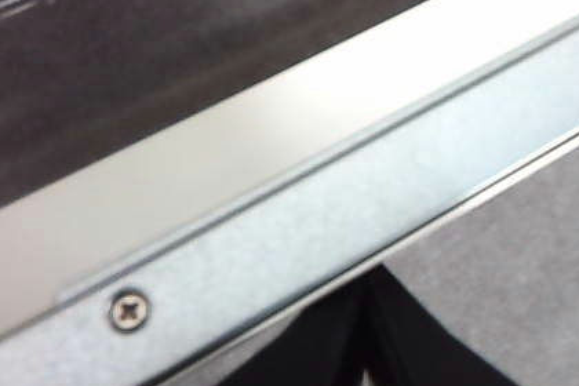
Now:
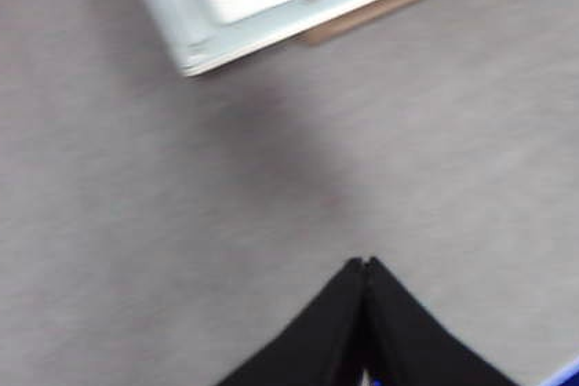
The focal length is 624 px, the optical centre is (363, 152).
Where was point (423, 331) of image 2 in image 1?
on the gripper
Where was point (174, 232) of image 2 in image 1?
out of view
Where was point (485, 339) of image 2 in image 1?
out of view
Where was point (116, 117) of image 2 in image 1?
out of view
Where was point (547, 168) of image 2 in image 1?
out of view
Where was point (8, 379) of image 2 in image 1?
out of view
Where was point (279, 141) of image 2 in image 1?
out of view
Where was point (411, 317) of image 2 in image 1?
on the gripper
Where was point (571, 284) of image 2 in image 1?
out of view
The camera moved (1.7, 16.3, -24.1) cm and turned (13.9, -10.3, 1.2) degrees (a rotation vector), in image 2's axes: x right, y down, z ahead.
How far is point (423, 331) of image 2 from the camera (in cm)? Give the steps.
In image 1: it moves with the camera, so can't triangulate
Estimated depth ≈ 9.6 cm
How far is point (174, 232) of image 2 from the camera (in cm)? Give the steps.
In image 1: out of view, so can't triangulate
Estimated depth ≈ 36.4 cm
